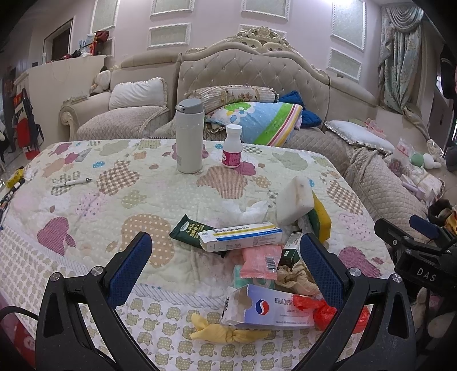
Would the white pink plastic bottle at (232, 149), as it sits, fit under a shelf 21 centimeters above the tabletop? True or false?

True.

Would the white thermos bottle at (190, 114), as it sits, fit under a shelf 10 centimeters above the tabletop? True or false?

False.

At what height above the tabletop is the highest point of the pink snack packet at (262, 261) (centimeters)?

4.7 centimeters.

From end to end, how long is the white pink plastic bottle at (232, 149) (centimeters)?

11.1 centimeters.

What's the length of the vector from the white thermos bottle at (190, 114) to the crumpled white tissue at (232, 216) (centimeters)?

21.7 centimeters.

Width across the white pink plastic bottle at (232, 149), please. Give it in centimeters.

4.7 centimeters.

